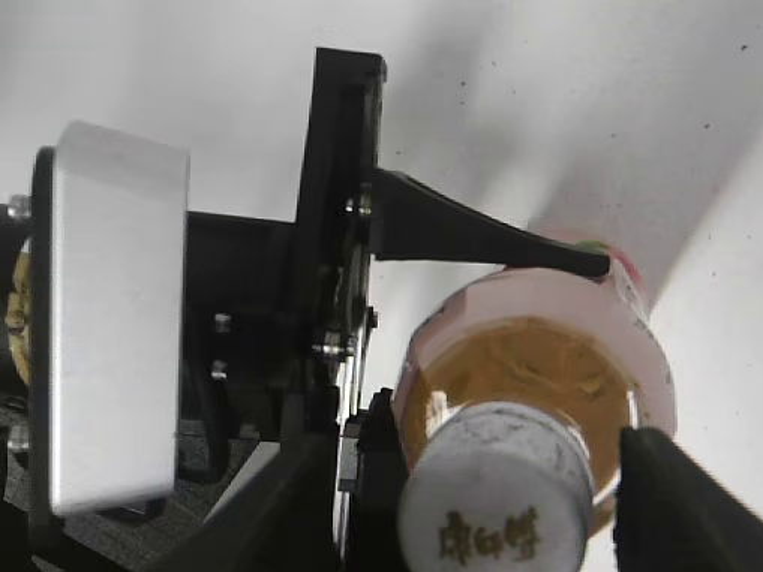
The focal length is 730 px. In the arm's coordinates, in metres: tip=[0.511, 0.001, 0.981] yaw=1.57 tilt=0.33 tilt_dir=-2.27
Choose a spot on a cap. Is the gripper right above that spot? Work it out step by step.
Cap: pixel (495, 517)
Spot straight below the gripper: (476, 485)
Error right in the picture ≈ 0.006 m
Error up in the picture ≈ 0.002 m
Picture right, in the arm's axes = (cos(yaw), sin(yaw)) = (cos(1.57), sin(1.57)) = (0.001, 1.000)
Picture up, in the arm's axes = (-sin(yaw), cos(yaw)) = (-1.000, 0.001)
Move = error right × picture right + error up × picture up = 0.006 × (0.001, 1.000) + 0.002 × (-1.000, 0.001) = (-0.002, 0.006) m
Target = tip + move = (0.511, 0.001) + (-0.002, 0.006) = (0.509, 0.007) m
Distance to move = √((-0.002)² + 0.006²) = 0.006 m
Lined up (within 0.02 m)? 0.006 < 0.02, so yes
